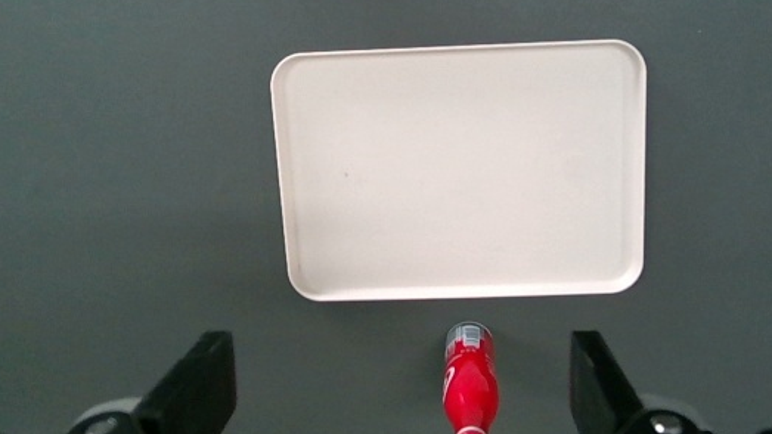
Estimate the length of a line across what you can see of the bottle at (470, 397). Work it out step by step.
Actual size ≈ 5.0 cm
Edges: (443, 397), (498, 397)
Size in pixels = 498 − 443 = 55 px
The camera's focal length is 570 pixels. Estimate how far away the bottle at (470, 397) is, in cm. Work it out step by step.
Distance from the camera = focal length × actual size ÷ size in pixels = 570 × 5.0 ÷ 55 = 51.8 cm
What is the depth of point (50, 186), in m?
0.617
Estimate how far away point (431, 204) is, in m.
0.607
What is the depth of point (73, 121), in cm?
60.5
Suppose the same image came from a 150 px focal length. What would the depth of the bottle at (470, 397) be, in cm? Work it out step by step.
Distance from the camera = focal length × actual size ÷ size in pixels = 150 × 5.0 ÷ 55 = 13.6 cm
